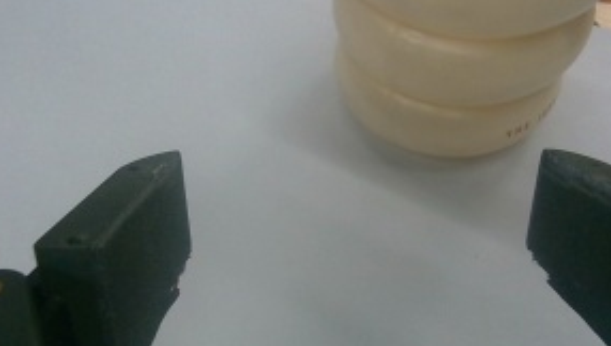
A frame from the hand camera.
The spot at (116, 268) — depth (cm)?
7.1 cm.

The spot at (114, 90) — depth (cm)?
24.7 cm.

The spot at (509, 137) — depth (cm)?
19.0 cm.

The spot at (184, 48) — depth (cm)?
26.2 cm.

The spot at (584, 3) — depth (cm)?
14.0 cm.

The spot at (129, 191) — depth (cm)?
8.3 cm.

